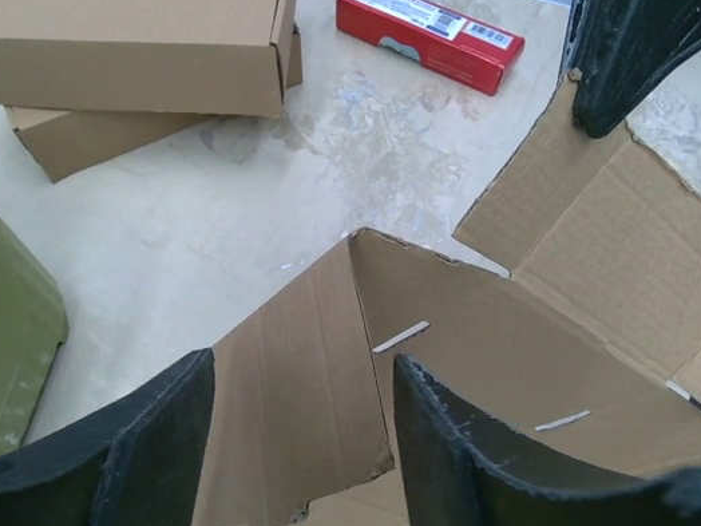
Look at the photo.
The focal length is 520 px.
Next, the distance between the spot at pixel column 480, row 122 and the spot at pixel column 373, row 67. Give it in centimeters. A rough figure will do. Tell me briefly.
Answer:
Around 12 cm, point to point.
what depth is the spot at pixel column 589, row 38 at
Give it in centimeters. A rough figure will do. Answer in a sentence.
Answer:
I'd estimate 13 cm.
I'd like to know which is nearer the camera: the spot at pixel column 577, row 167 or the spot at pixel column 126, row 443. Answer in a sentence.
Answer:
The spot at pixel column 126, row 443 is nearer.
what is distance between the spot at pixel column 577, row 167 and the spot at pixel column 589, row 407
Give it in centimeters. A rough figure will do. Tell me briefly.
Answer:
13 cm or so.
